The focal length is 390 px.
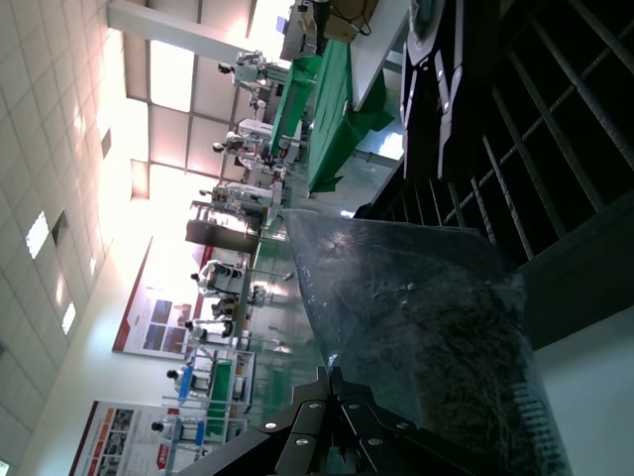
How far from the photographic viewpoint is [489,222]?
42.8 centimetres

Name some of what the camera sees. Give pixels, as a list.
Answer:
- grey packaging (417, 328)
- black container (535, 129)

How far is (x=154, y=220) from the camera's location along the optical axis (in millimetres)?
8288

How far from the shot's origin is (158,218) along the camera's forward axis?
27.303 feet
